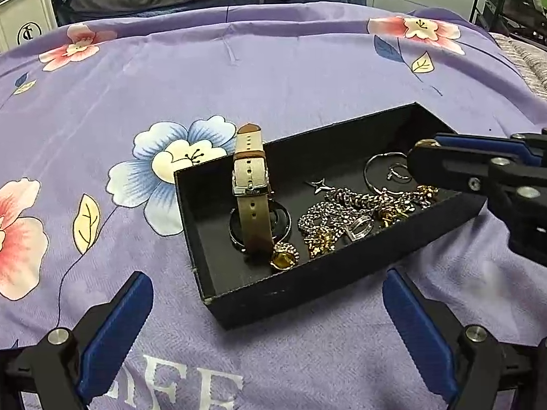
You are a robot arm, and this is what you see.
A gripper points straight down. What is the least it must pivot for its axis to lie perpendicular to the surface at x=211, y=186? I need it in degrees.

83

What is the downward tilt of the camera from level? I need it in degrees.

51

